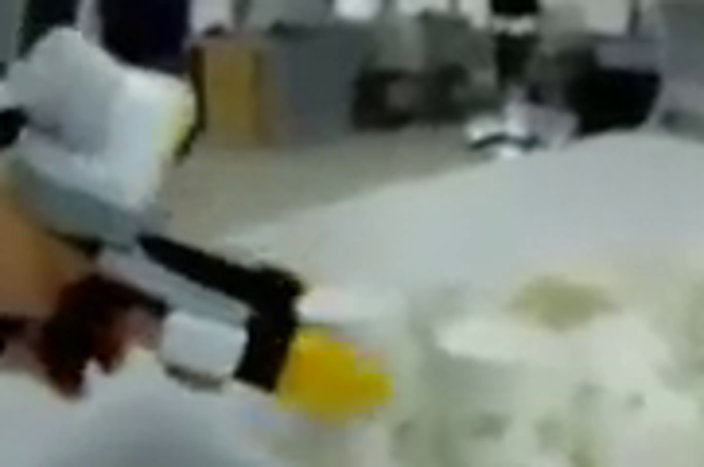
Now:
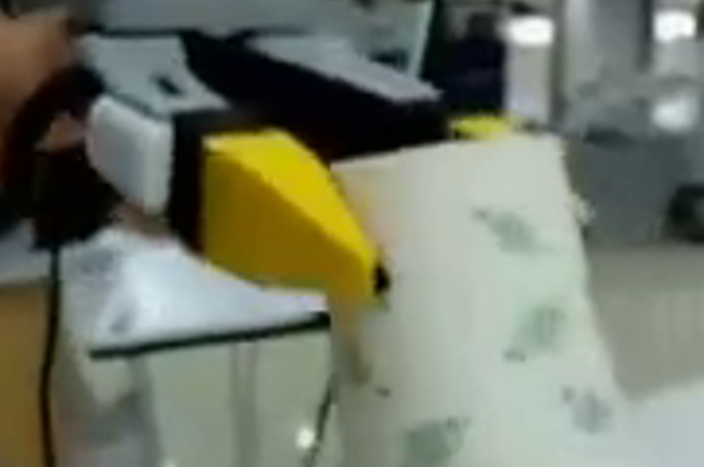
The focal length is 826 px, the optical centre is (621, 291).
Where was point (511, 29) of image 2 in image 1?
out of view
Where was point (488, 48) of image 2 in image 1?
out of view
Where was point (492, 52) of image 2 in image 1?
out of view
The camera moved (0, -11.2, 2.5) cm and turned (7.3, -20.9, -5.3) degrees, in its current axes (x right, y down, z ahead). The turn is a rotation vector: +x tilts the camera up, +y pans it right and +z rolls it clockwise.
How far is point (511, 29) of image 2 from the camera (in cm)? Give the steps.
Match in image 1: out of view, so can't triangulate
Estimated depth ≈ 583.7 cm
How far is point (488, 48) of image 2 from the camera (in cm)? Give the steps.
Match in image 1: out of view, so can't triangulate
Estimated depth ≈ 588.5 cm
